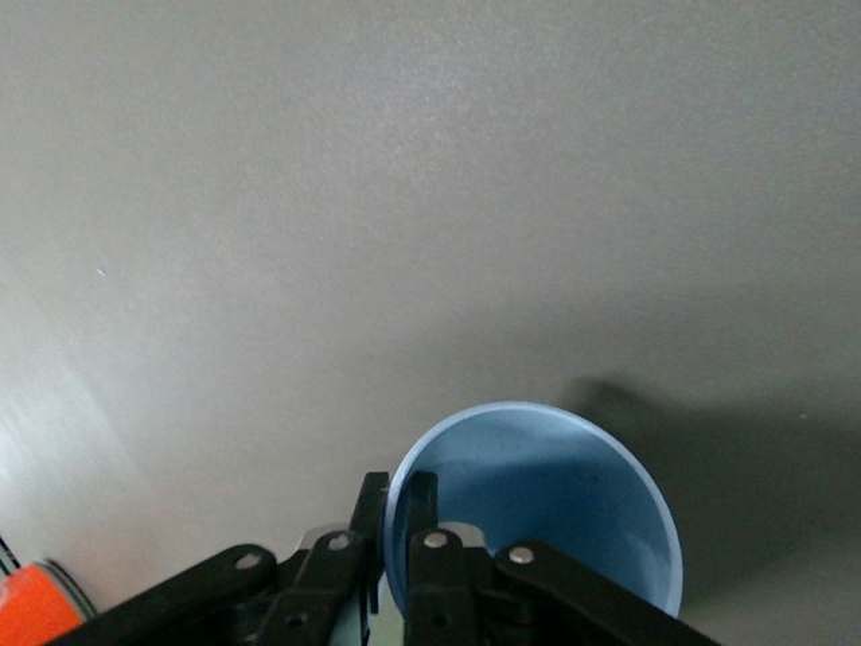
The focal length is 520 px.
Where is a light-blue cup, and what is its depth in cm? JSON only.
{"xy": [525, 470], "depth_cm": 17.7}
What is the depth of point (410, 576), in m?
0.107
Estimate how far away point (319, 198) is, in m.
0.215
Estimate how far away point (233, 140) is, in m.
0.229
